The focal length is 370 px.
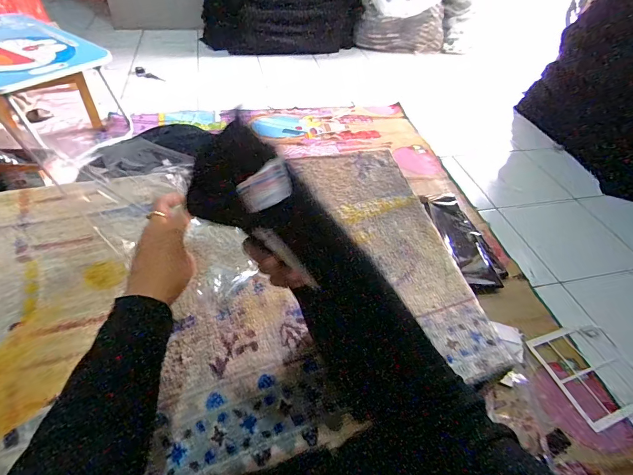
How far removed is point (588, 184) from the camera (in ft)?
4.454

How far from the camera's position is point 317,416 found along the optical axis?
1.349 feet

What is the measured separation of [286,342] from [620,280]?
3.798 feet

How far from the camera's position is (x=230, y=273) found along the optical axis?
1.637ft

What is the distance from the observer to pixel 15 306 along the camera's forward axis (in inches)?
17.58

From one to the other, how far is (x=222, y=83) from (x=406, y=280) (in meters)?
1.601

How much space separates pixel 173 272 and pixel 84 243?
0.187 metres

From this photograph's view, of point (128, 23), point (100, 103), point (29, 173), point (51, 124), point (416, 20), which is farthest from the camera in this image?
point (128, 23)

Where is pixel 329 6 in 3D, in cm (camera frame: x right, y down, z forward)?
(6.9, -121.8, 193.5)

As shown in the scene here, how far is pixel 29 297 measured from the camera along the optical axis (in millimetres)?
455

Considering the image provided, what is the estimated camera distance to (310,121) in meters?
1.486

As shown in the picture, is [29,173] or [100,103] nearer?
[29,173]

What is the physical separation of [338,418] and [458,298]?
0.236 m

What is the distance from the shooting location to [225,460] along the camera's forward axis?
37.6 cm

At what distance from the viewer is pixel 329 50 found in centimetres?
211.1

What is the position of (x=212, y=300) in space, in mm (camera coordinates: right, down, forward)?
(-132, 81, 473)

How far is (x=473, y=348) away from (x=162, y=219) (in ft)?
1.358

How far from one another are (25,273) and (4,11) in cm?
158.7

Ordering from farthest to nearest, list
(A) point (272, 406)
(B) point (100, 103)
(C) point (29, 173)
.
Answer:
(B) point (100, 103), (C) point (29, 173), (A) point (272, 406)

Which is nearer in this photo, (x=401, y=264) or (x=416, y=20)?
(x=401, y=264)

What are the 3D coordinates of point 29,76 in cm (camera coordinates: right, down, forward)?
(-80.8, -45.5, 105.4)

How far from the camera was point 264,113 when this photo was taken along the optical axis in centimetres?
148.0

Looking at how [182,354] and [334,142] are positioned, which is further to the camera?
[334,142]
